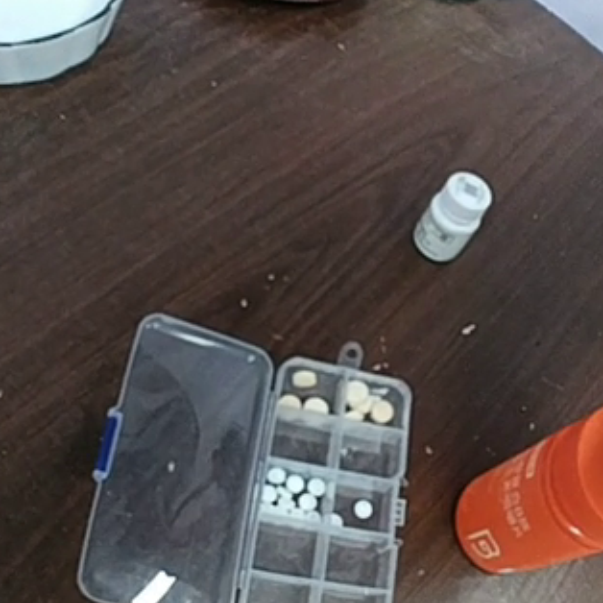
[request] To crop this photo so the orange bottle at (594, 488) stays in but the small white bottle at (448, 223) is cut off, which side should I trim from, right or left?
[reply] left
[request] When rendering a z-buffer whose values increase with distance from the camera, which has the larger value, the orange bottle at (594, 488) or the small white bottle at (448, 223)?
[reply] the small white bottle
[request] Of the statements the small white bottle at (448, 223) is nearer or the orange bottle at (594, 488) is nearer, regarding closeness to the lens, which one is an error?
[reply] the small white bottle is nearer
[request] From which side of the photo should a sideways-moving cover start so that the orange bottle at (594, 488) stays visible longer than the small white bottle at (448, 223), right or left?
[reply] left
